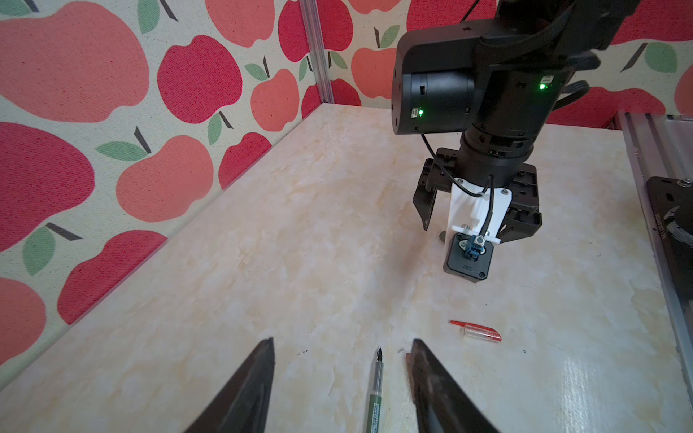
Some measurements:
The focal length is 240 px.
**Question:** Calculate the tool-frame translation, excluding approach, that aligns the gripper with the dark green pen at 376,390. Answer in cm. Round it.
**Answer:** 4 cm to the right, 19 cm down

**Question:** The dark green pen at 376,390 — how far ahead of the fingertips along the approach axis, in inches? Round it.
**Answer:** 4 in

